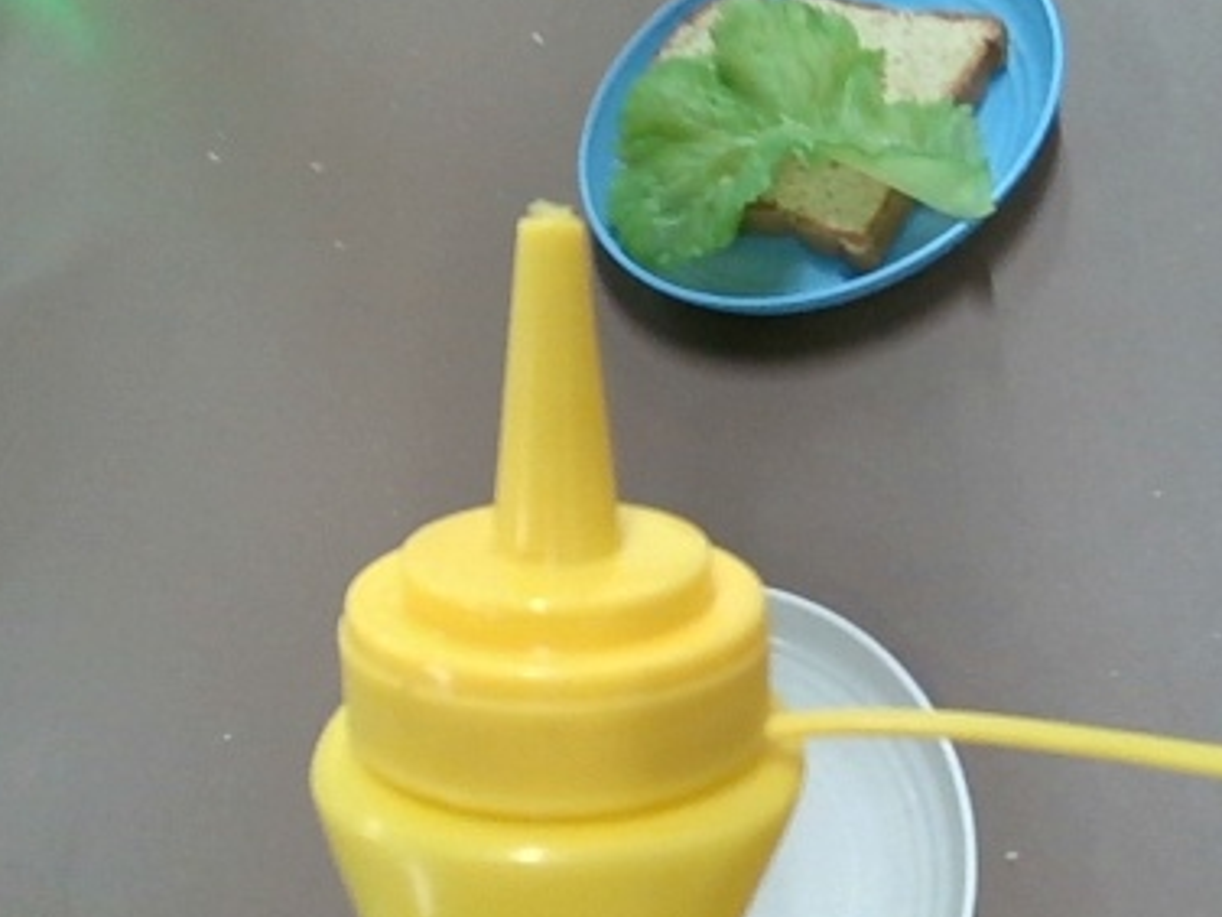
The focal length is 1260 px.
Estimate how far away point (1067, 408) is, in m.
0.44
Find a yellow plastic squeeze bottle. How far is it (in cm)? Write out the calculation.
Location: (557, 791)
Edges: (323, 737), (757, 885)
Span in pixels = √((757 - 323)² + (885 - 737)²) = 459 px
Real span ≈ 4.0 cm
Depth = focal length × real span / span in pixels = 1260 × 4.0 / 459 = 11.0 cm
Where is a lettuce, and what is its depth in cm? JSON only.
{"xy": [788, 82], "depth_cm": 48.8}
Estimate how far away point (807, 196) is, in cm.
48.9
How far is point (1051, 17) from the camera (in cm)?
47.5
